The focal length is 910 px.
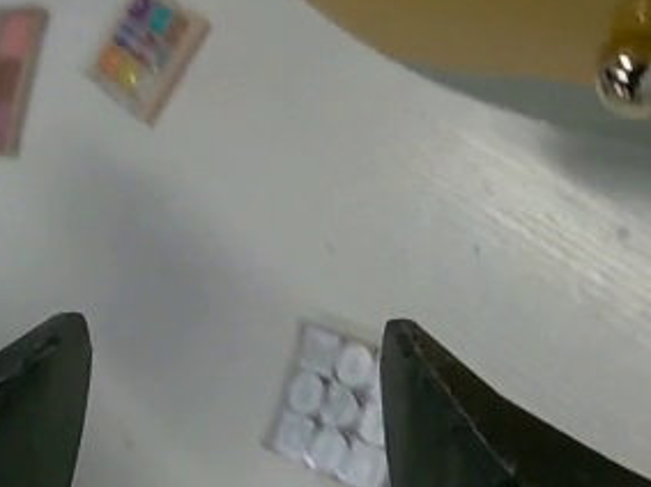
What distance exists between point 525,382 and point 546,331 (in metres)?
0.02

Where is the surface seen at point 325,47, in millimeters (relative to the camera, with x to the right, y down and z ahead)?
(0, -103, 473)

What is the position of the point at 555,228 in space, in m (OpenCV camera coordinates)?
(0.097, -0.007, 0.389)

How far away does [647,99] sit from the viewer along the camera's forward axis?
0.24m

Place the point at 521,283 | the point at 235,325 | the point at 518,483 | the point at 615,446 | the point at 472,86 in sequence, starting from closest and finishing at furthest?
the point at 518,483, the point at 472,86, the point at 615,446, the point at 521,283, the point at 235,325

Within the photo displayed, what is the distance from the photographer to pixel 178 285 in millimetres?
497

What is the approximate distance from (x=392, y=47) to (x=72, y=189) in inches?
11.92

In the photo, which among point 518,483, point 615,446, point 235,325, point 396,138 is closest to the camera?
point 518,483

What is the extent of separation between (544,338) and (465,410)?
28.9 centimetres

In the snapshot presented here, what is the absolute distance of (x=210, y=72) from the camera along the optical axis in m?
0.51

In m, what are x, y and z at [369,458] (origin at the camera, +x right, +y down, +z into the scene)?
(0.019, 0.095, 0.403)

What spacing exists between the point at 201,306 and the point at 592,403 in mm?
211

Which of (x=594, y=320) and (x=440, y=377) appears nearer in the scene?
(x=440, y=377)

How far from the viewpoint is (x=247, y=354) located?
0.46m

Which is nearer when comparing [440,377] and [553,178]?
[440,377]

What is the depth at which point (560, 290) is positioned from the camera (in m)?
0.38

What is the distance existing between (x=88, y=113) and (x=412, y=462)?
1.591 feet

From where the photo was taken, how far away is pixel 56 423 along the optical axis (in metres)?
0.13

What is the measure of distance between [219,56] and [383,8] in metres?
0.25

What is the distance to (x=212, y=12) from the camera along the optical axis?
521 mm

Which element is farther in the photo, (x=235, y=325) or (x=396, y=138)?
(x=235, y=325)

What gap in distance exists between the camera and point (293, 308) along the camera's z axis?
0.45 m

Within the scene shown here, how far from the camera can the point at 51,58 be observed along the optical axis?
0.59m
